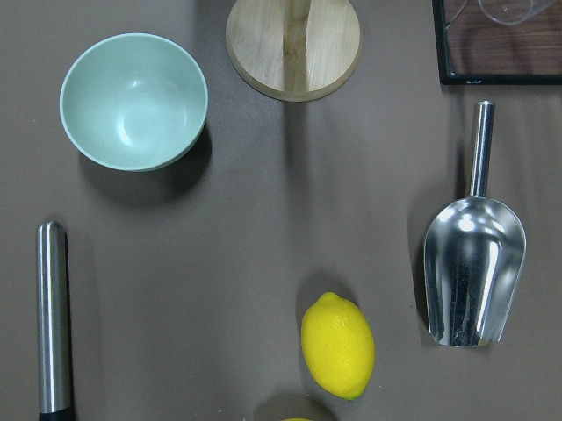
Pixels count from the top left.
The camera is separated from the surface at column 246, row 402 by 0.386 m.
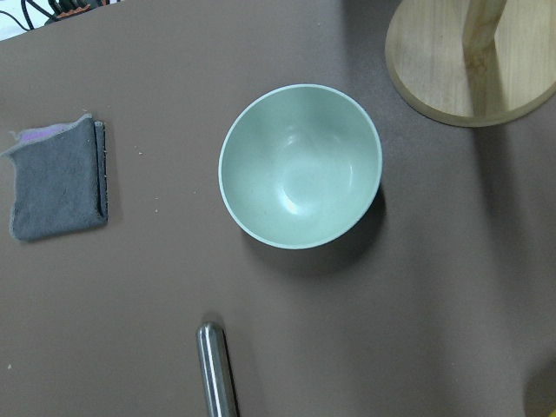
The camera is separated from the surface at column 131, row 301 by 0.411 m.
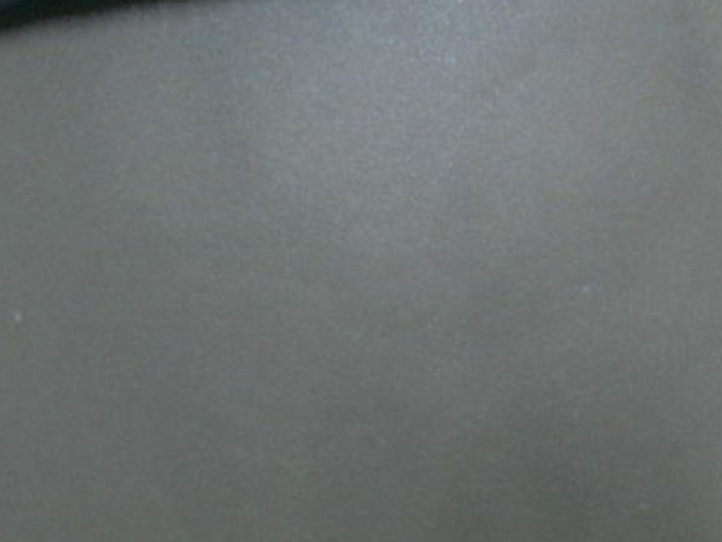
The camera is separated from the surface at column 291, row 328 by 0.173 m.
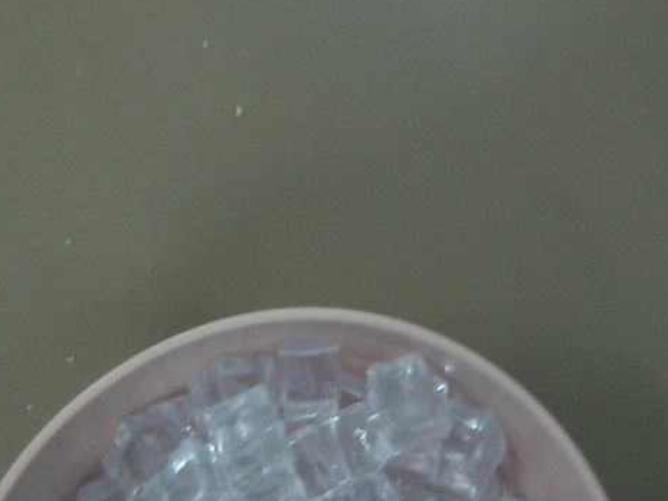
The camera is separated from the surface at column 113, row 246 by 0.300 m.
